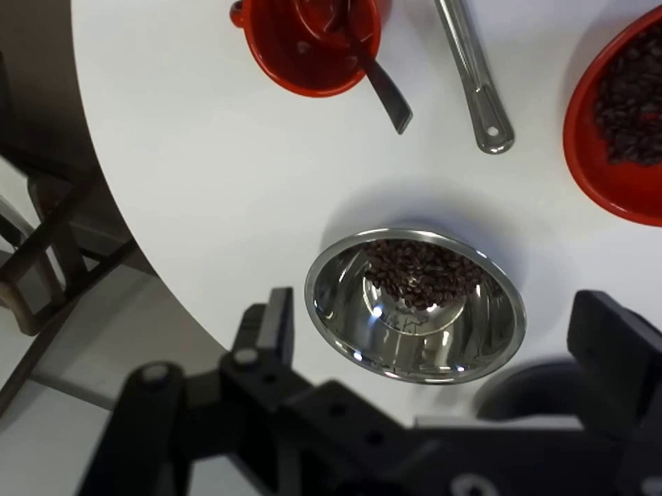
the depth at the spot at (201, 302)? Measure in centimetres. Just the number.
66.4
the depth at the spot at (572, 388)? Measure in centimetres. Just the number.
48.3
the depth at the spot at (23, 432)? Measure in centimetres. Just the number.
134.8
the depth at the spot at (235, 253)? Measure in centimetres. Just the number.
58.9
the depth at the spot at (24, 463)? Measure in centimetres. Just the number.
130.9
